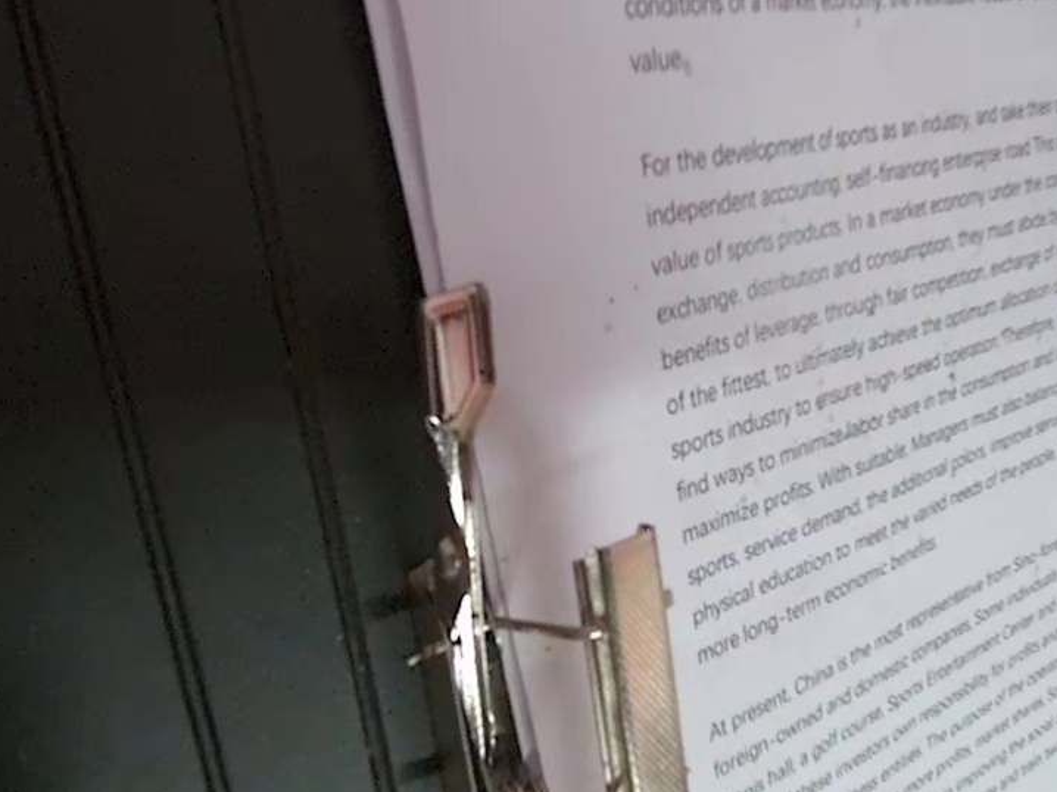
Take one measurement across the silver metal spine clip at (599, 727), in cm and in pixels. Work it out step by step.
Physical size ≈ 3.3 cm
Endpoints: (453, 746), (679, 717)
Size in the image = √((679 - 453)² + (746 - 717)²) = 228 px
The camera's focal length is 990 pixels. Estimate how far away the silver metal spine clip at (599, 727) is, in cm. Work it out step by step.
Depth = focal length · physical size / size in the image = 990 · 3.3 / 228 = 14.3 cm
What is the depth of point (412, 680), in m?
0.14
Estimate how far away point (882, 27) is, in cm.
16.4
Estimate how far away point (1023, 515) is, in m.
0.21
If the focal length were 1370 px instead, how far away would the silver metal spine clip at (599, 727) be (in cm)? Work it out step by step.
Depth = focal length · physical size / size in the image = 1370 · 3.3 / 228 = 19.8 cm
